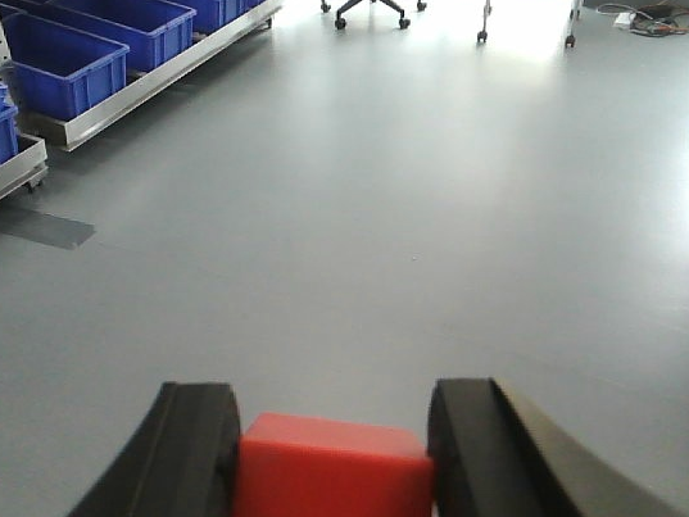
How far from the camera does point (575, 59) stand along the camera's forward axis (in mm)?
3074

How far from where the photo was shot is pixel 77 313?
5.412 feet

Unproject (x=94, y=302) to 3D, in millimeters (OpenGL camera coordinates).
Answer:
(-667, -116, -1686)

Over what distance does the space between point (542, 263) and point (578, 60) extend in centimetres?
168.2

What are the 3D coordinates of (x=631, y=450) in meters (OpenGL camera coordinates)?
(0.570, -0.383, -1.288)

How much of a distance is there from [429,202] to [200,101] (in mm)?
1249

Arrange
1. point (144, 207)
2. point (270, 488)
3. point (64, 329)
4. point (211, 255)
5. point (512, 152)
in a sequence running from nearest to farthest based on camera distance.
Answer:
1. point (270, 488)
2. point (64, 329)
3. point (211, 255)
4. point (144, 207)
5. point (512, 152)

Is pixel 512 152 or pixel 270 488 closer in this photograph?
pixel 270 488

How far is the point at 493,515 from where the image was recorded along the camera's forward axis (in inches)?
3.44

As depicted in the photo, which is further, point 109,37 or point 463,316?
point 109,37

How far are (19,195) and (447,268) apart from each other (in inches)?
57.44

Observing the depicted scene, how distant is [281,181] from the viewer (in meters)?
2.187

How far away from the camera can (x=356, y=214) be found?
2.008 m

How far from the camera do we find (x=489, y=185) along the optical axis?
214.1cm

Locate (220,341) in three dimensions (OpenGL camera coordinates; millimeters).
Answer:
(-306, -205, -1557)

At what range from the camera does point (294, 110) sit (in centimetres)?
266.9

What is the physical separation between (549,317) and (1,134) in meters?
1.599

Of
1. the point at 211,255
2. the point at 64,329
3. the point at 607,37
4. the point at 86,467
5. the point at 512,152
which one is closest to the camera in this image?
the point at 86,467

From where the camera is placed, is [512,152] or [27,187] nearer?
[27,187]

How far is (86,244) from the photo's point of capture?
190.6 centimetres

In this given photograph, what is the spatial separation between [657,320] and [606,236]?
0.365 m

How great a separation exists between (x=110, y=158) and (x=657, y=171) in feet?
6.380

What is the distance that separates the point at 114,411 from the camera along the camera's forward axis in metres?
1.388
